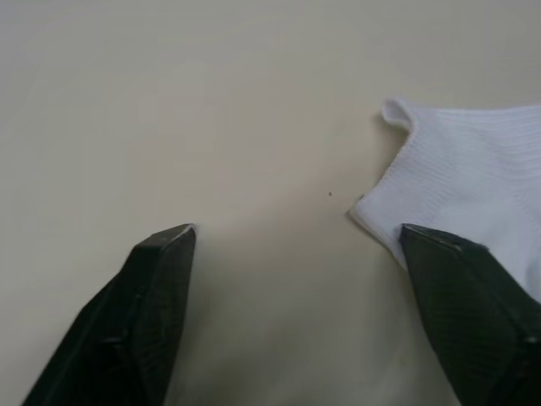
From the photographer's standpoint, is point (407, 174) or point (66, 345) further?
point (407, 174)

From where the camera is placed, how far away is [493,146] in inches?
4.66

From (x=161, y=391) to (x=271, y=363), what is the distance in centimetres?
3.0

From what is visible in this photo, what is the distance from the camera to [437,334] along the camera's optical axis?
0.251ft

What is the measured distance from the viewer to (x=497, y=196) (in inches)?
4.33

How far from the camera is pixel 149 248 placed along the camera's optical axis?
7.3cm

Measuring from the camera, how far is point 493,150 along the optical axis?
11.7 cm

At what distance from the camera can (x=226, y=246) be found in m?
0.10

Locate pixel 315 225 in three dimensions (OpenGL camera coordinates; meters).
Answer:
(0.015, -0.007, -0.112)

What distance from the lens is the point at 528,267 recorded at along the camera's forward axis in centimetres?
10.5

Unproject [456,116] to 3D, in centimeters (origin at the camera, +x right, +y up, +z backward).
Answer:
(6.6, 3.0, -12.1)

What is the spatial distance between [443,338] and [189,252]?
65 millimetres

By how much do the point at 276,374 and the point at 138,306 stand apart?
44 millimetres

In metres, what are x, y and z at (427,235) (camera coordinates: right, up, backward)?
(0.039, -0.008, -0.085)

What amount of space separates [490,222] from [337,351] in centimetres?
6.2

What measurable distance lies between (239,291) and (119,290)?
4.0 centimetres

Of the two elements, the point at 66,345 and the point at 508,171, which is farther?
the point at 508,171

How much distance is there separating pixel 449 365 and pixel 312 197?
6.1 centimetres

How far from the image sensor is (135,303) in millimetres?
62

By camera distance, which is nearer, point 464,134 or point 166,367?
point 166,367

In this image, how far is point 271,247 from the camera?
0.11 meters
